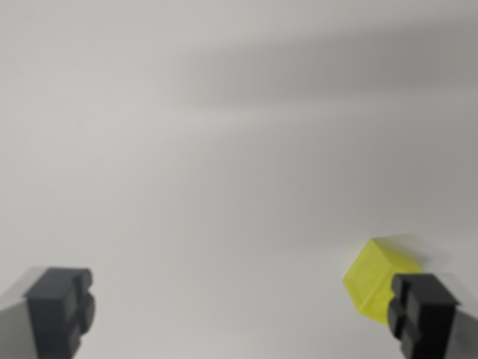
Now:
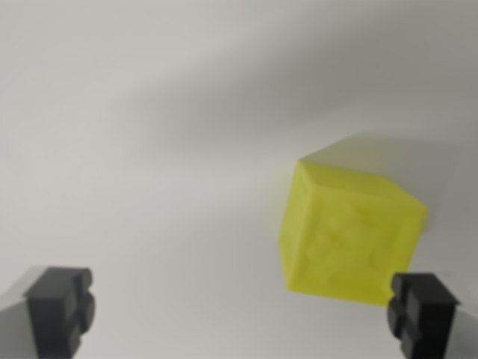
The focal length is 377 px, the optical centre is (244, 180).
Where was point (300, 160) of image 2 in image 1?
[372, 239]
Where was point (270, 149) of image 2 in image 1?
[357, 227]
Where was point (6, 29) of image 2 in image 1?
[243, 126]
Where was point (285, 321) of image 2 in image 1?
[328, 324]
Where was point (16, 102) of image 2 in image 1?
[230, 164]
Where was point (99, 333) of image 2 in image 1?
[216, 303]
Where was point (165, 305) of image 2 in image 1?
[262, 296]
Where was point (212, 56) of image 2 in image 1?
[346, 172]
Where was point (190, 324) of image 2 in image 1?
[272, 311]
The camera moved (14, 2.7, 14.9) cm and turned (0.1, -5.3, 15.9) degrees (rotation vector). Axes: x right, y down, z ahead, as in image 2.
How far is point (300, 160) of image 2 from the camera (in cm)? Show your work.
Match in image 1: (372, 239)
Lens distortion: small
Corrected for the turn = (372, 239) rotated by (-0.1, 5.3, -15.9) degrees = (424, 198)
Shift in x = 424 - 300 = 124 px
Pixels from centre = 424 - 244 = 180 px
Depth = (focal length * move right - pixels from centre * move ahead) / shift = (377 * 14 - 180 * 14.9) / 124 = (5278 - 2682) / 124 = 2596 / 124 = 20.9 cm
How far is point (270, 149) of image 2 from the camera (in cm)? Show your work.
Match in image 1: (357, 227)
Lens distortion: small
Corrected for the turn = (357, 227) rotated by (-0.1, 5.3, -15.9) degrees = (405, 190)
Shift in x = 405 - 270 = 135 px
Pixels from centre = 405 - 244 = 161 px
Depth = (focal length * move right - pixels from centre * move ahead) / shift = (377 * 14 - 161 * 14.9) / 135 = (5278 - 2398.9) / 135 = 2879.1 / 135 = 21.3 cm
